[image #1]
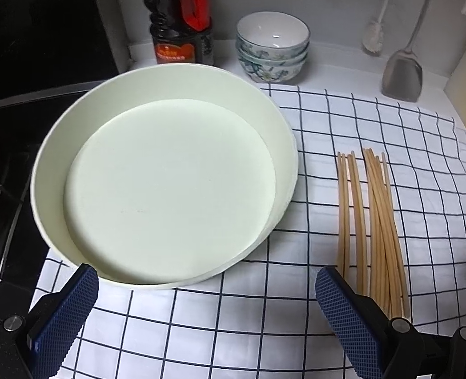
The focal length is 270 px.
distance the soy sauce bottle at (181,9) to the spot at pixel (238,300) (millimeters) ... 377
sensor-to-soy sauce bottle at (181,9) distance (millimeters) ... 317
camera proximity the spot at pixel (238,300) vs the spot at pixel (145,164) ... spot at pixel (238,300)
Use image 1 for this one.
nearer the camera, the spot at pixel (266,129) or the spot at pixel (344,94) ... spot at pixel (266,129)
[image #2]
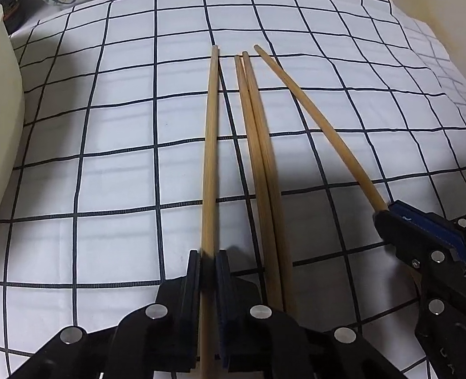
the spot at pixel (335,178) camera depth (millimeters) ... 155
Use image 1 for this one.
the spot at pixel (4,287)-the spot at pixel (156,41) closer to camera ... spot at pixel (4,287)
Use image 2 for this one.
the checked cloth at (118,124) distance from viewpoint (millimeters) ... 159
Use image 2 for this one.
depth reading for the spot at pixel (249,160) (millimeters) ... 154
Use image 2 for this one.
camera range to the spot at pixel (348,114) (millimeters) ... 179
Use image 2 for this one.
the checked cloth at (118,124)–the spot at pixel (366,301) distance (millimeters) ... 179
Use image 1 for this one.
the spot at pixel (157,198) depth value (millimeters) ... 298
